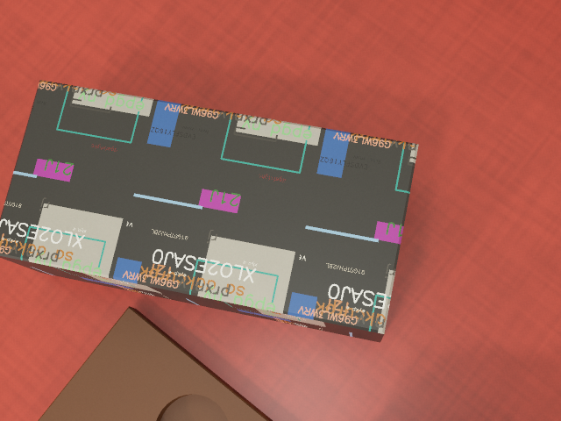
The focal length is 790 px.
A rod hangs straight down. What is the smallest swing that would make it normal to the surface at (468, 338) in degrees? 0 degrees
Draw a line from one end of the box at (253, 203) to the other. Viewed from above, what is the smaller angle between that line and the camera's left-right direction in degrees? 12 degrees
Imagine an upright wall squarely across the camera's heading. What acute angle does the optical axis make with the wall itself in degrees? 14 degrees
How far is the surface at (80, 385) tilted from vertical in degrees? 90 degrees
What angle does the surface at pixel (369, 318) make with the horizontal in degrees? 0 degrees
